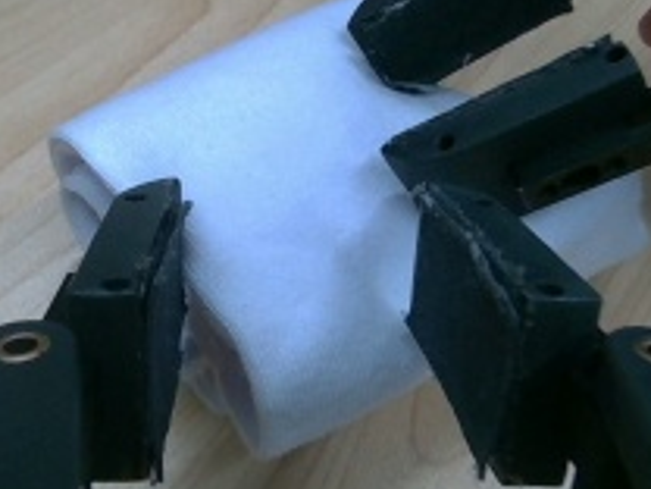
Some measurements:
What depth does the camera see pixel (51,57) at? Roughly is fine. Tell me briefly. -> Depth: 17 cm.
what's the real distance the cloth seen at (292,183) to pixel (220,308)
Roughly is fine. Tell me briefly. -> About 3 cm.
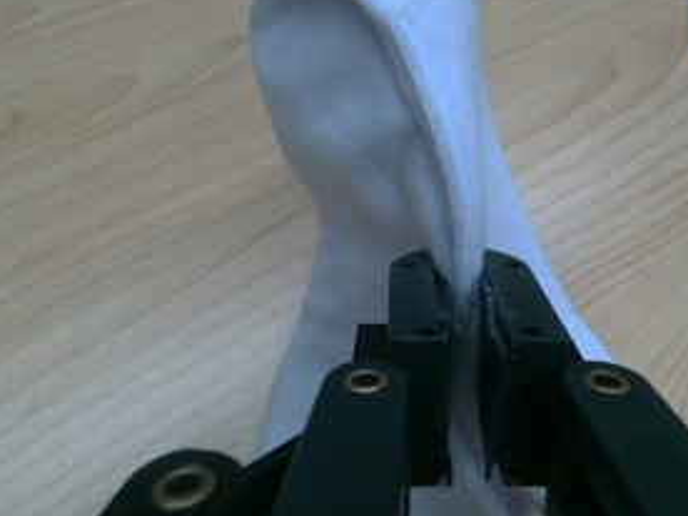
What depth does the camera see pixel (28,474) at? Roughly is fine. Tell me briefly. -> Depth: 15 cm.
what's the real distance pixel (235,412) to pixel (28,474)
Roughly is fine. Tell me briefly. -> About 5 cm.
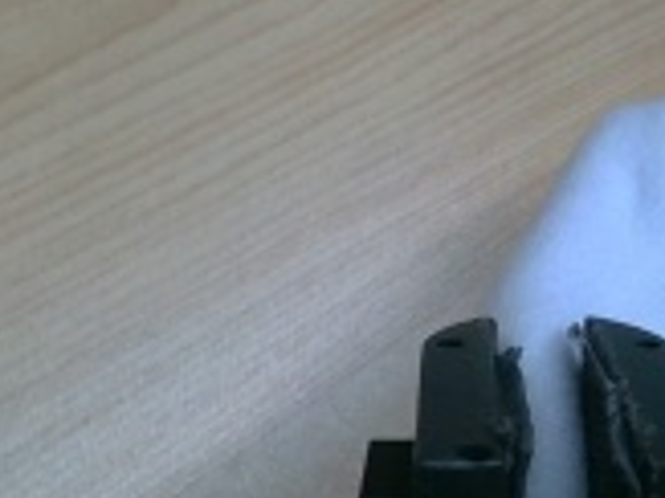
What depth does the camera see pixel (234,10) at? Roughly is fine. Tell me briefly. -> Depth: 20 cm.
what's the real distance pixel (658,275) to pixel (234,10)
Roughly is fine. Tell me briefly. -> About 12 cm.
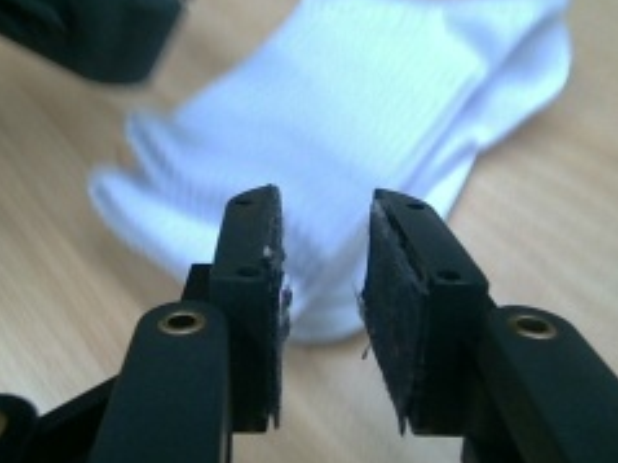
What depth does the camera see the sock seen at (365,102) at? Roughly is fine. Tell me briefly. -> Depth: 18 cm.
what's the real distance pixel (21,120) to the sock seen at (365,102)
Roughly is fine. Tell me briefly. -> About 13 cm.
